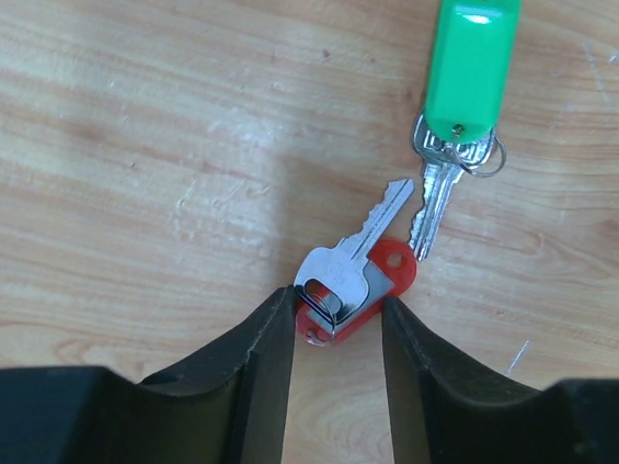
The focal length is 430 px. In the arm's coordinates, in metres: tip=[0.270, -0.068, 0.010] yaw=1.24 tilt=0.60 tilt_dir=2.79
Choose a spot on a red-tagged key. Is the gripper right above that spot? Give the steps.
Red-tagged key: pixel (390, 272)
Spot straight below the gripper: (337, 302)
Gap right in the picture ≈ 0.017 m
Gap up in the picture ≈ 0.011 m
Picture right, in the arm's axes = (cos(yaw), sin(yaw)) = (cos(1.24), sin(1.24)) = (0.325, 0.946)
Picture up, in the arm's axes = (-sin(yaw), cos(yaw)) = (-0.946, 0.325)
Move = gap right * picture right + gap up * picture up = 0.017 * (0.325, 0.946) + 0.011 * (-0.946, 0.325) = (-0.005, 0.020) m
Goal = tip + move = (0.270, -0.068) + (-0.005, 0.020) = (0.265, -0.048) m
Distance to move = sqrt((-0.005)^2 + 0.020^2) = 0.021 m
Lined up (within 0.02 m)? 0.021 >= 0.02, so no
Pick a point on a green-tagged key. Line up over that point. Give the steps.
Green-tagged key: pixel (478, 26)
Spot straight below the gripper: (337, 302)
Gap right in the picture ≈ 0.038 m
Gap up in the picture ≈ 0.086 m
Picture right, in the arm's axes = (cos(yaw), sin(yaw)) = (cos(1.24), sin(1.24)) = (0.325, 0.946)
Picture up, in the arm's axes = (-sin(yaw), cos(yaw)) = (-0.946, 0.325)
Move = gap right * picture right + gap up * picture up = 0.038 * (0.325, 0.946) + 0.086 * (-0.946, 0.325) = (-0.069, 0.064) m
Goal = tip + move = (0.270, -0.068) + (-0.069, 0.064) = (0.201, -0.004) m
Distance to move = sqrt((-0.069)^2 + 0.064^2) = 0.094 m
Lined up to begin with (within 0.02 m)? 0.094 >= 0.02, so no
